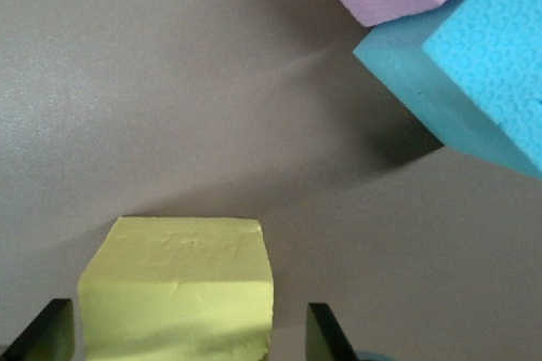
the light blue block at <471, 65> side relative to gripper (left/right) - Right.
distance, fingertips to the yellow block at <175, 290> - 40 millimetres.
